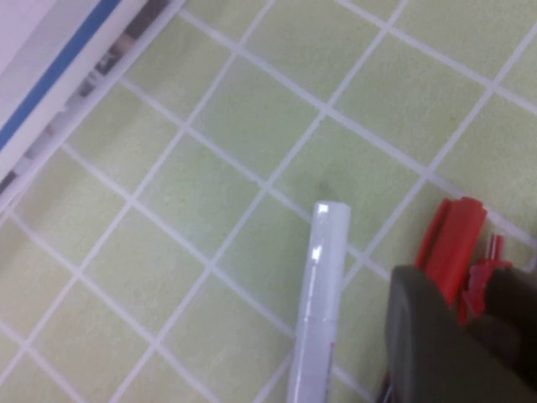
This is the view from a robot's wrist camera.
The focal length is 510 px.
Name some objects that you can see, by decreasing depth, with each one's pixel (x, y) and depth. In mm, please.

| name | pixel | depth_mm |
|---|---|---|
| white marker | [316, 327] | 184 |
| red plastic part | [445, 253] | 179 |

